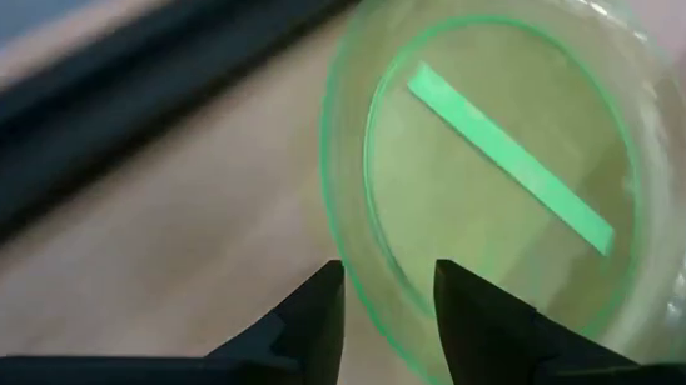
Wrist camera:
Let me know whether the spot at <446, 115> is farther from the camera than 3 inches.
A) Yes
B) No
A
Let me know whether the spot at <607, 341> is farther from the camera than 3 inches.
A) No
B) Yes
B
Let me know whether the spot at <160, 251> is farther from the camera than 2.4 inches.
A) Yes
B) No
A
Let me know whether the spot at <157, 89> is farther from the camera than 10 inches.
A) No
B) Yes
A
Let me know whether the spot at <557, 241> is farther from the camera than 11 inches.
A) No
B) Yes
A
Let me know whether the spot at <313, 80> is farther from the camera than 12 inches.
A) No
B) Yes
A
